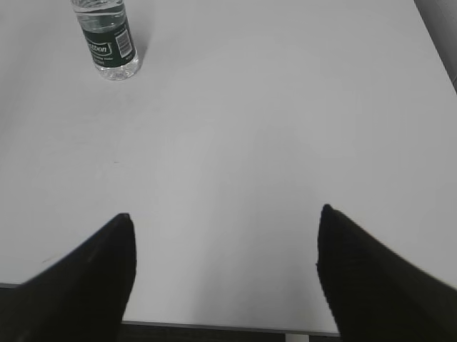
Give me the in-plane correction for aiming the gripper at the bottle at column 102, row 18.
left by 138 mm and up by 52 mm
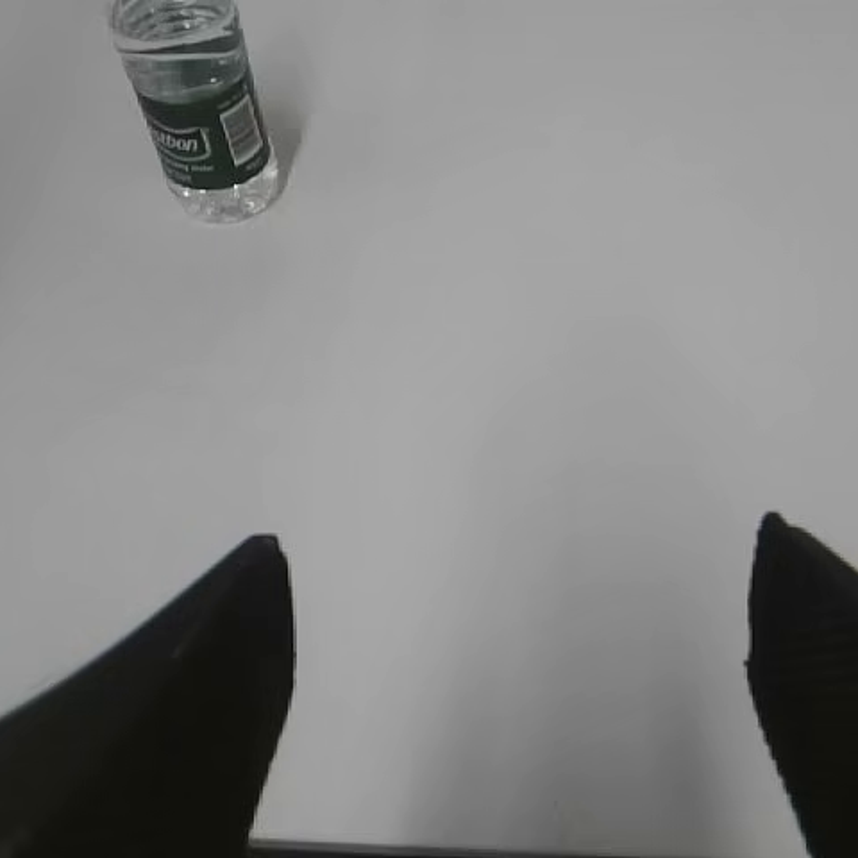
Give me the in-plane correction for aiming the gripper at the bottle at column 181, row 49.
left by 151 mm and up by 50 mm
